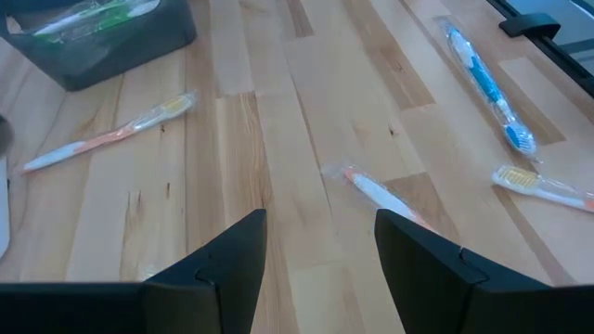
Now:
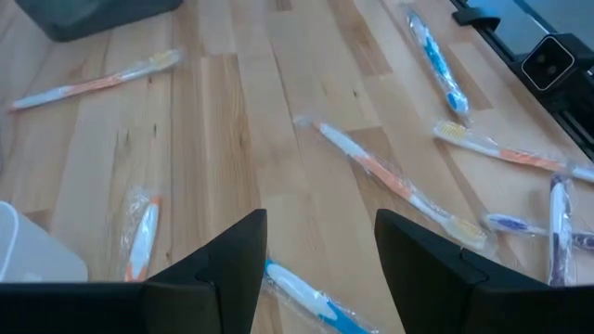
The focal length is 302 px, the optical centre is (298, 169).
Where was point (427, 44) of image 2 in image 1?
[473, 65]
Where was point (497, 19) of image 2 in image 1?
[557, 26]
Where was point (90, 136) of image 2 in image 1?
[100, 200]
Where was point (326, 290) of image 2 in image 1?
out of view
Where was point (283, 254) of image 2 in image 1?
out of view
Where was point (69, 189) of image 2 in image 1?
[77, 266]
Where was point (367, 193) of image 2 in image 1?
hidden
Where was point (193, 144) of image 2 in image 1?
[209, 205]
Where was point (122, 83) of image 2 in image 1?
[134, 134]
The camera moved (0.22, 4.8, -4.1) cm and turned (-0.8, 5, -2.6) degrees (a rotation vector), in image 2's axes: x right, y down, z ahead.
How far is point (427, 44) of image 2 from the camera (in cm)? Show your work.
In image 1: (473, 65)
Lens distortion: small
With the camera's turn undone = (473, 65) rotated by (0.8, -5, 2.6) degrees = (444, 72)
Parallax in y = 72 - 44 = 28 px
Pixels from centre = 72 - 169 = -97 px
Depth = (focal length × move down - pixels from centre × move ahead) / parallax = (302 × 4.8 - (-97) × (-4.1)) / 28 = (1449.6 - 397.7) / 28 = 1051.9 / 28 = 37.6 cm
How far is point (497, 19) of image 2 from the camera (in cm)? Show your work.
In image 1: (557, 26)
Lens distortion: small
With the camera's turn undone = (557, 26) rotated by (0.8, -5, 2.6) degrees = (521, 41)
Parallax in x = 521 - 497 = 24 px
Pixels from centre = 521 - 298 = 223 px
Depth = (focal length × move right - pixels from centre × move ahead) / parallax = (302 × 0.22 - 223 × (-4.1)) / 24 = (66.44 - (-914.3)) / 24 = 980.74 / 24 = 40.9 cm
